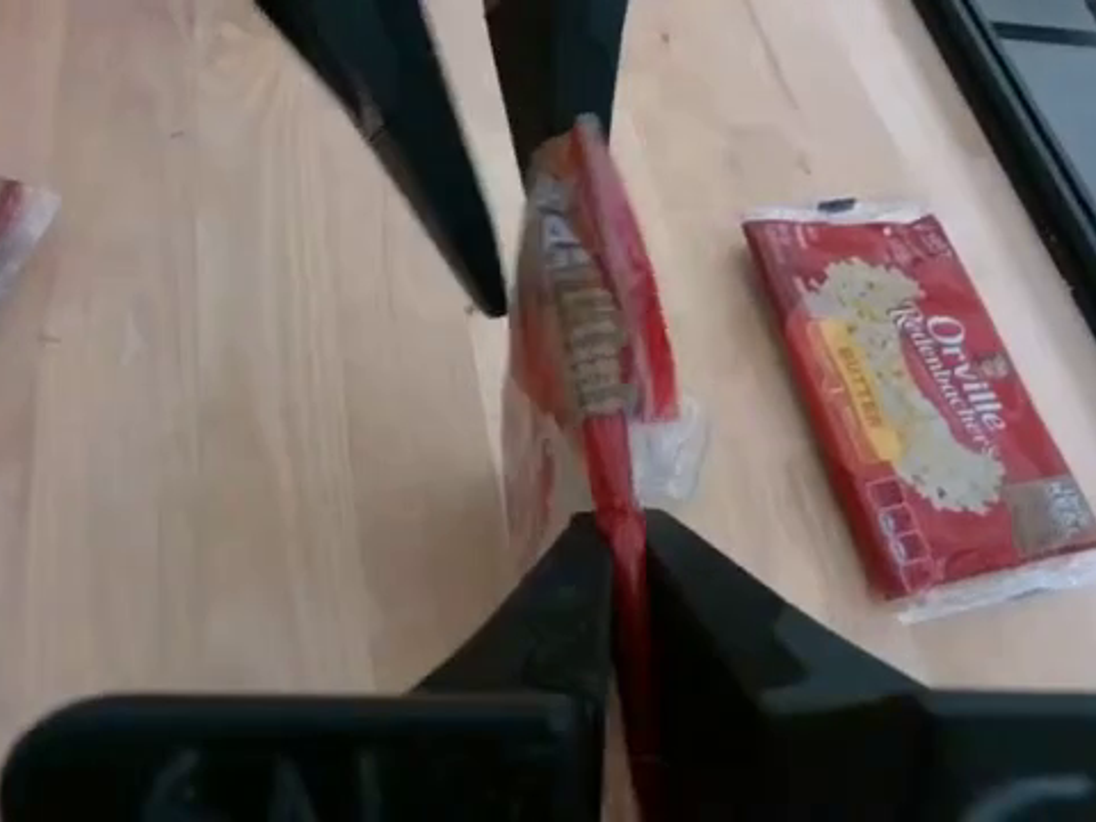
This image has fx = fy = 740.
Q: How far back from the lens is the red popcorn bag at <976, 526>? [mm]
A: about 268 mm
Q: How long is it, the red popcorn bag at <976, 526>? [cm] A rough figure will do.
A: about 17 cm
